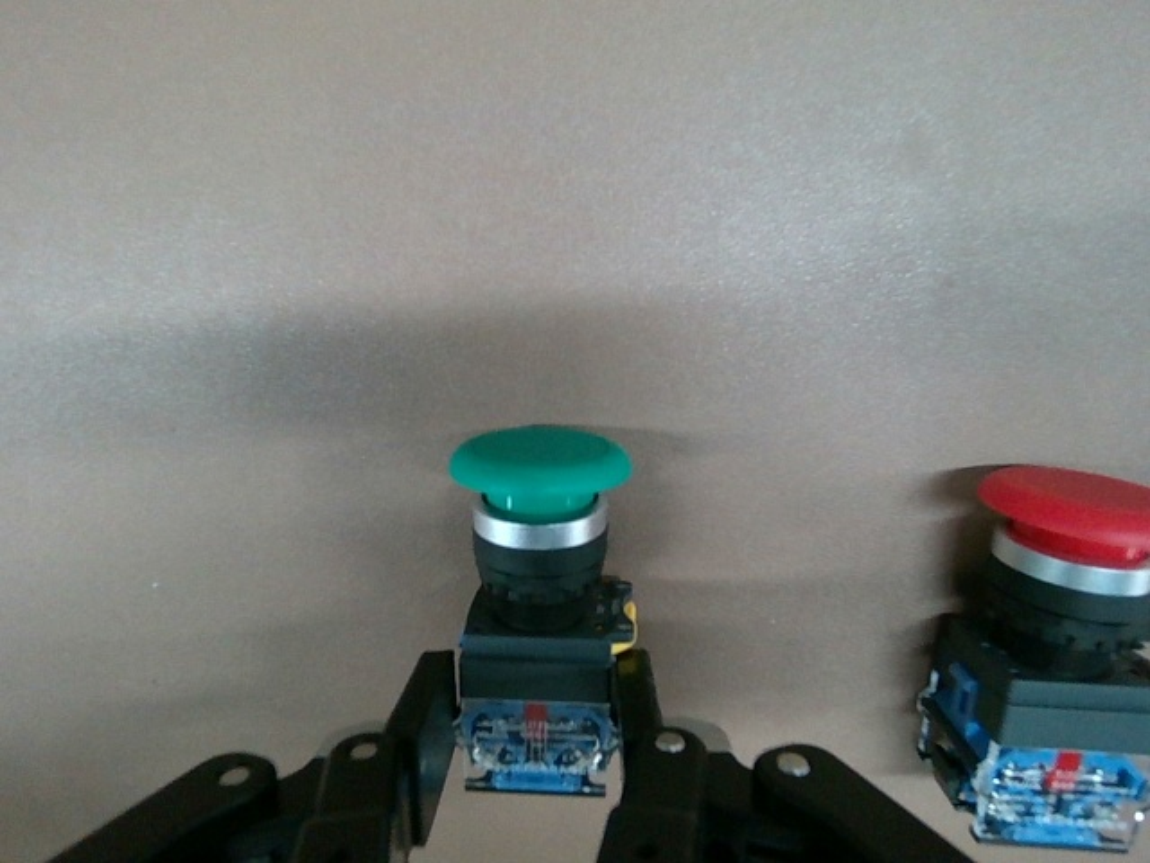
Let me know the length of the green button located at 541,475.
3.6 centimeters.
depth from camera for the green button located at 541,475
13.7 centimeters.
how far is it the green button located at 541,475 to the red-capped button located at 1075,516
10.5 centimeters.
